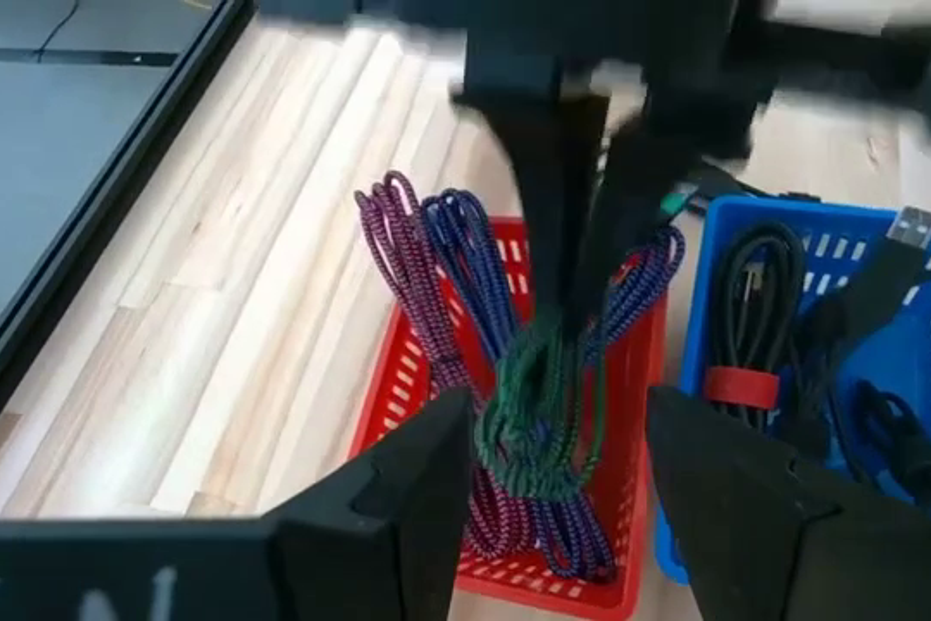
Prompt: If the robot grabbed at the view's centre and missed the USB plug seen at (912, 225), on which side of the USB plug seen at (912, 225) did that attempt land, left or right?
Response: left

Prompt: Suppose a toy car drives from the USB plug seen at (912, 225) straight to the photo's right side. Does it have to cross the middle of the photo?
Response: no

